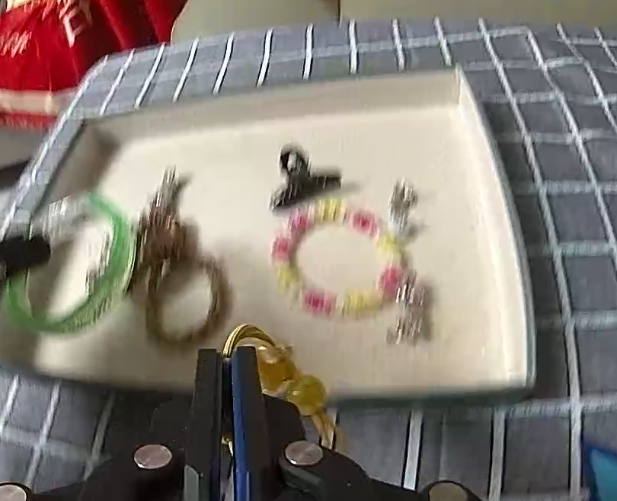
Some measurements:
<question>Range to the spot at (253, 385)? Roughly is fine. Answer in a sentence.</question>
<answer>The spot at (253, 385) lies at roughly 10 centimetres from the camera.</answer>
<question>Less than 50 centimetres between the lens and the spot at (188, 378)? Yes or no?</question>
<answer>Yes.</answer>
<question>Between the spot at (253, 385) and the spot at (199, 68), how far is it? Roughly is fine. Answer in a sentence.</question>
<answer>Measured point to point, the spot at (199, 68) and the spot at (253, 385) are 38 centimetres apart.</answer>
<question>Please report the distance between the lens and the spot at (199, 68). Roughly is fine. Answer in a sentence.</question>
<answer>The range from the camera to the spot at (199, 68) is 41 centimetres.</answer>
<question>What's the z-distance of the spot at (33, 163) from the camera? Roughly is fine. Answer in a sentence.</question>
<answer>Measured from the camera, the spot at (33, 163) is 37 centimetres away.</answer>
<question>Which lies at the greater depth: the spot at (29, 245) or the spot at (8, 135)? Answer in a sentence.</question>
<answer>Of the spot at (29, 245) and the spot at (8, 135), the camera is farther from the spot at (8, 135).</answer>
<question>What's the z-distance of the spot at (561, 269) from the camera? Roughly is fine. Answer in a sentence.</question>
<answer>Measured from the camera, the spot at (561, 269) is 23 centimetres away.</answer>
